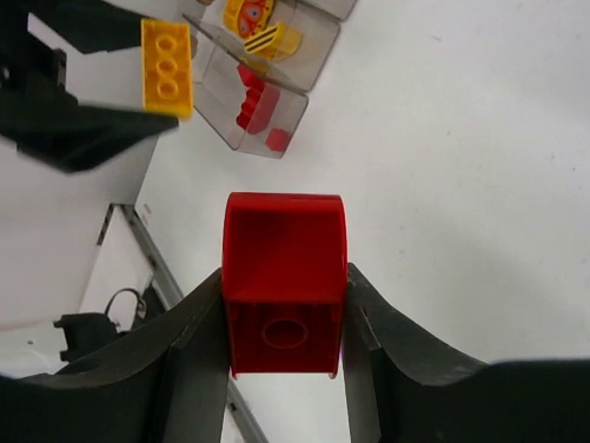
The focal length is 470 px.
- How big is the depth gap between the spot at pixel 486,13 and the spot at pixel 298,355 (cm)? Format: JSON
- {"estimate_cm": 21.2}
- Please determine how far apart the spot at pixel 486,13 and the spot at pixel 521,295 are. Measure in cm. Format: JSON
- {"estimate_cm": 20.9}
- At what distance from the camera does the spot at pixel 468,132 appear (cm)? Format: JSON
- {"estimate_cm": 34.9}
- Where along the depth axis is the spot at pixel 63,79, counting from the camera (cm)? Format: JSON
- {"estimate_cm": 32.7}
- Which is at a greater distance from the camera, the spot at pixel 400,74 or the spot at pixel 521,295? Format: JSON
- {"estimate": "spot at pixel 400,74"}
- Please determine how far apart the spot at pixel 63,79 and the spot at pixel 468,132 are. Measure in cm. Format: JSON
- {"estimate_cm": 29.8}
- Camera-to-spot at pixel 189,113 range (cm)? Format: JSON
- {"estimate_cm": 31.4}
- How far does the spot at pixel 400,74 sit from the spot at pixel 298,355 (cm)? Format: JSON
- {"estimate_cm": 32.7}
